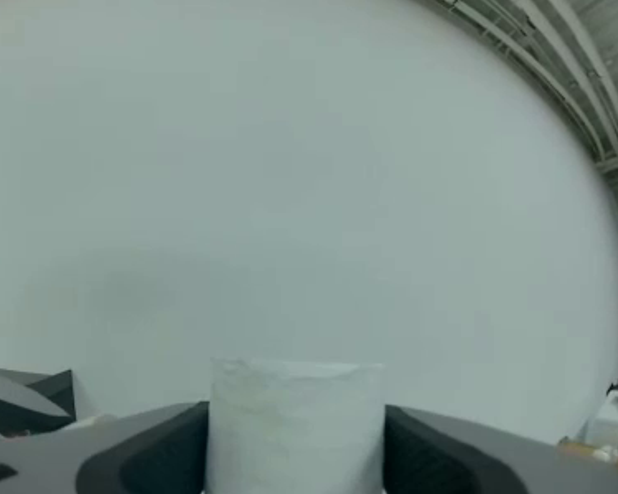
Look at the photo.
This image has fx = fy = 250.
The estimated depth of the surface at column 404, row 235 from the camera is 42 cm.
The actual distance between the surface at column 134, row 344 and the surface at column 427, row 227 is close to 49 cm.
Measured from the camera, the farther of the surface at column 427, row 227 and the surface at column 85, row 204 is the surface at column 427, row 227.
